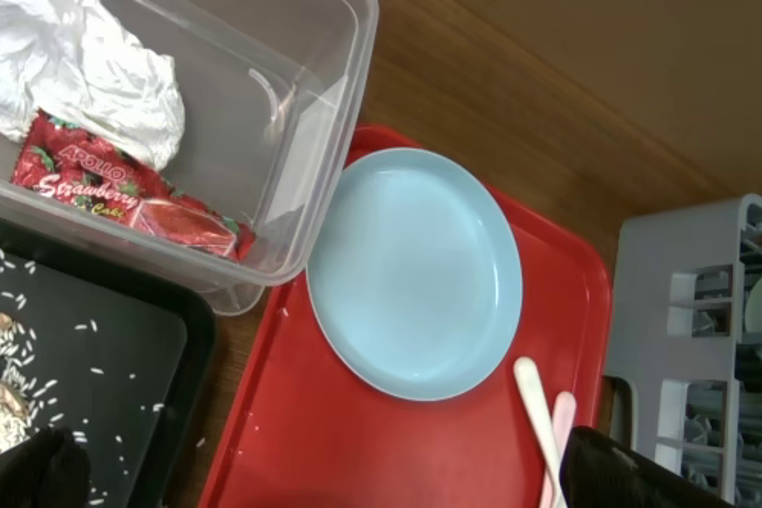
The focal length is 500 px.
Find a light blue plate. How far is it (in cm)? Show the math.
Pixel: (413, 268)
Edge pixels: (379, 388), (459, 167)
Size in the image = sqrt((459 - 379)^2 + (388 - 167)^2) = 235 px
Physical size ≈ 18.2 cm
Depth = focal length * physical size / size in the image = 500 * 18.2 / 235 = 38.7 cm
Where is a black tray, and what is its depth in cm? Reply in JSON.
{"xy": [152, 341], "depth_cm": 30.0}
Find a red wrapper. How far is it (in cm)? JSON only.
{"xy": [74, 169], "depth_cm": 27.4}
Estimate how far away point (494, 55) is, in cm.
45.5
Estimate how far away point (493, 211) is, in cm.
39.5
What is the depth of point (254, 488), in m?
0.311
